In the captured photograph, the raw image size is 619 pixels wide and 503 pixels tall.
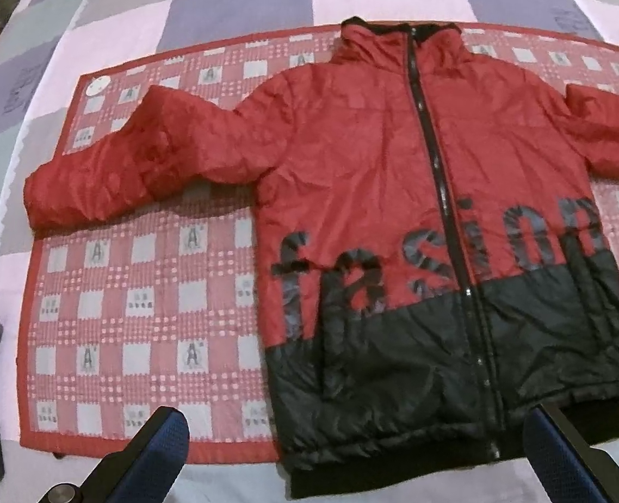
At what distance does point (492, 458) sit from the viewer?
0.295 m

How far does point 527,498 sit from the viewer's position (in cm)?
28.0

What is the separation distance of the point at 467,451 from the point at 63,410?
20.57 inches

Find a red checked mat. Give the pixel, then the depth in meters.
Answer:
(140,300), 0.420 meters

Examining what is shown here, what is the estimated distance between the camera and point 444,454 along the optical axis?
1.007 feet

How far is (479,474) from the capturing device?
0.989ft

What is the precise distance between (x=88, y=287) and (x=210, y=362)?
0.725 ft

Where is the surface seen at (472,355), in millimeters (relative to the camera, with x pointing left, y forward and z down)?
(-175, 336, 112)

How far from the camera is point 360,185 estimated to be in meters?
0.430

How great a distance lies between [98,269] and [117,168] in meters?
0.150

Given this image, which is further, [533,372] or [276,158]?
[276,158]

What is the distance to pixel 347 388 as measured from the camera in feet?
1.126

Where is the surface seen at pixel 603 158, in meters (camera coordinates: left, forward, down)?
(-0.433, 0.377, -0.152)

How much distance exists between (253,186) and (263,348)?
0.209 meters

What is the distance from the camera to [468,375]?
0.328 metres

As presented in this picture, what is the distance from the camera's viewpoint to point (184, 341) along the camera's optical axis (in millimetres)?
397
